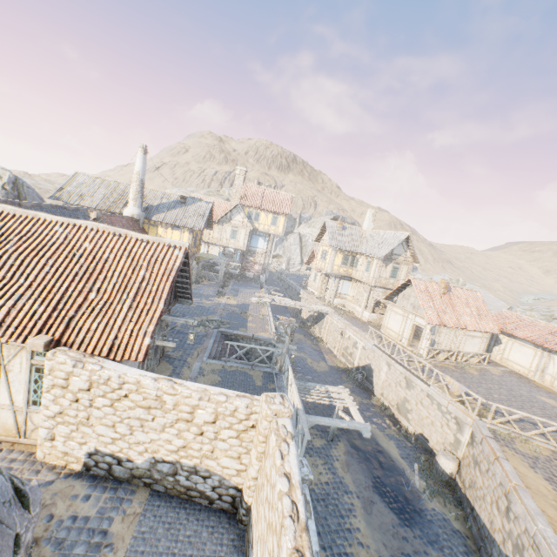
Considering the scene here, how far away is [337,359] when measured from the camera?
2675cm

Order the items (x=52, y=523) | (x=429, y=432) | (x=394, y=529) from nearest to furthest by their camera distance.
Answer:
(x=52, y=523) → (x=394, y=529) → (x=429, y=432)

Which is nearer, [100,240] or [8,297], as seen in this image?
[8,297]

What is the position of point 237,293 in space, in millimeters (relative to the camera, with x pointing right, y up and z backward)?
(-4421, -1629, -29781)

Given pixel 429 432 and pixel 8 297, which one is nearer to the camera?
pixel 8 297

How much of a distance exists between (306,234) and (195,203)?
51142mm

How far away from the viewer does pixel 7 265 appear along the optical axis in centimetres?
822

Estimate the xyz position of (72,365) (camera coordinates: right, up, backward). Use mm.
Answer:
(-5055, -2148, -6840)

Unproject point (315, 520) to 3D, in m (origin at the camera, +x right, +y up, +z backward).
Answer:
(1.43, -9.33, -10.76)

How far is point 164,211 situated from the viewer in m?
26.9

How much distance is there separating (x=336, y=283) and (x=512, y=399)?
19.1 metres

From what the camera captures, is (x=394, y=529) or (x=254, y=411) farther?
(x=394, y=529)

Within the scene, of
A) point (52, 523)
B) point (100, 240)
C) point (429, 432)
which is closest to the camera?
point (52, 523)

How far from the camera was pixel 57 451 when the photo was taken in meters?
7.23

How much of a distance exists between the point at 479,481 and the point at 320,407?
8.50 m

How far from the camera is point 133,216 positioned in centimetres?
2498

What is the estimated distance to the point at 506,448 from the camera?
12.4m

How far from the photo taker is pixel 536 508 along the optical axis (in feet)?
30.1

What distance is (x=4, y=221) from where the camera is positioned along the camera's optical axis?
29.7 feet

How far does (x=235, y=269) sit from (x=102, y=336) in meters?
31.0

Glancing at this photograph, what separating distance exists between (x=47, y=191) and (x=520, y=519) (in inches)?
3907

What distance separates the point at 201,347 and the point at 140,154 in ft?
62.2

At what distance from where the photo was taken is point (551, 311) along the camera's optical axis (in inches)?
1356
